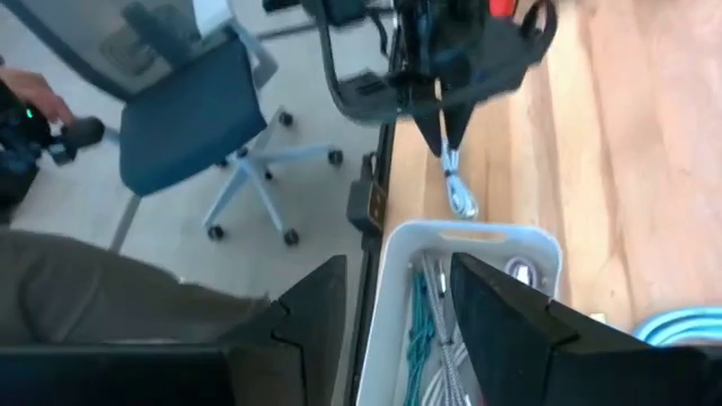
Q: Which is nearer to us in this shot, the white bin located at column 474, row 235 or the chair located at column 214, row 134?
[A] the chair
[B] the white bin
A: [B] the white bin
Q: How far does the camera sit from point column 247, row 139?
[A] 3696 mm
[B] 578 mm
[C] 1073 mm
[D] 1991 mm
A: [C] 1073 mm
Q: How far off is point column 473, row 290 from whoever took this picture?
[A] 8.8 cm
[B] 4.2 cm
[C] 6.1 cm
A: [A] 8.8 cm
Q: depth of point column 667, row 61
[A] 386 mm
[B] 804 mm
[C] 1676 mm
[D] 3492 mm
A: [A] 386 mm
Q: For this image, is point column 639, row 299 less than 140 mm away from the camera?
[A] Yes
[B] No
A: [B] No
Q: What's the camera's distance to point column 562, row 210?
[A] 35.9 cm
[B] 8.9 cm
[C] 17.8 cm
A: [A] 35.9 cm
